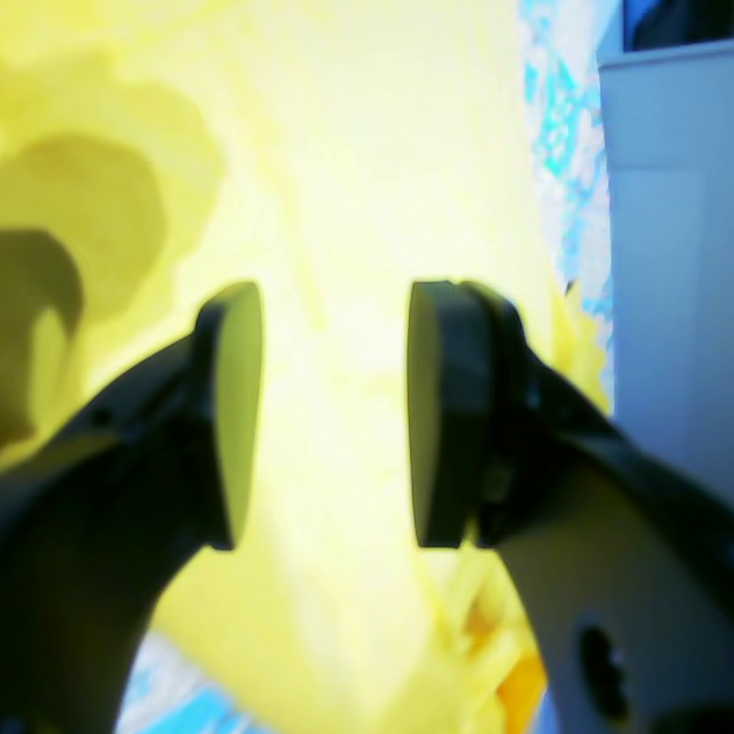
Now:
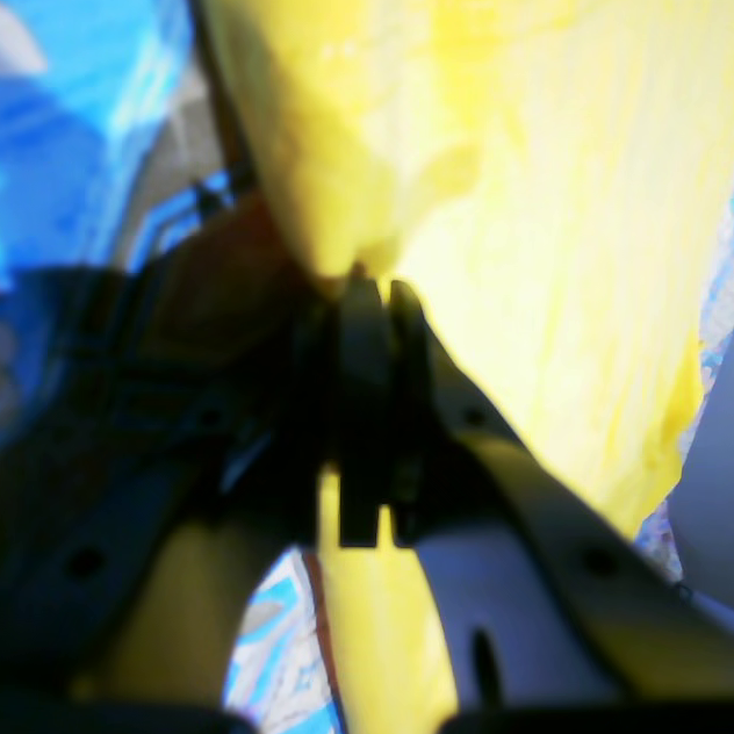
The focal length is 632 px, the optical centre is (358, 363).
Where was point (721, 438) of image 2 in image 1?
[639, 375]
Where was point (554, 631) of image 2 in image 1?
on the gripper
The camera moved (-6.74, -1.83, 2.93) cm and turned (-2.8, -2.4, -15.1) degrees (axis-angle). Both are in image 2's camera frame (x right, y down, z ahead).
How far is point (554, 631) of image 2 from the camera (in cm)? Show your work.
Same point in image 1: it moves with the camera, so can't triangulate
Depth ≈ 6.1 cm
